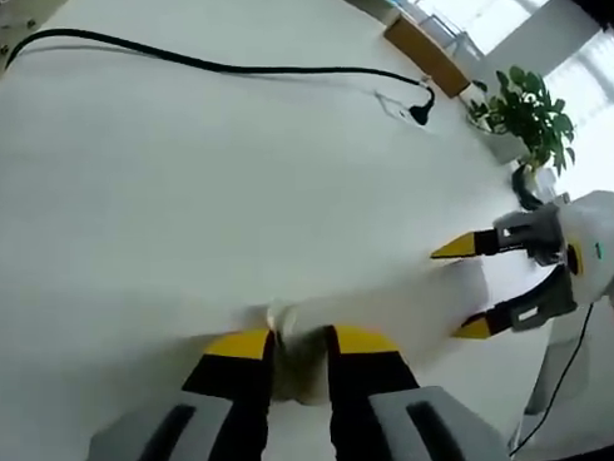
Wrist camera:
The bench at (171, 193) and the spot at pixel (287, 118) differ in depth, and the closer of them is the bench at (171, 193).
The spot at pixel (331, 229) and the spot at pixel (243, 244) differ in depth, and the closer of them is the spot at pixel (243, 244).
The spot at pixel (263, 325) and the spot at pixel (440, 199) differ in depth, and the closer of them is the spot at pixel (263, 325).
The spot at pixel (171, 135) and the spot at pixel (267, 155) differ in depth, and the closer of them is the spot at pixel (171, 135).
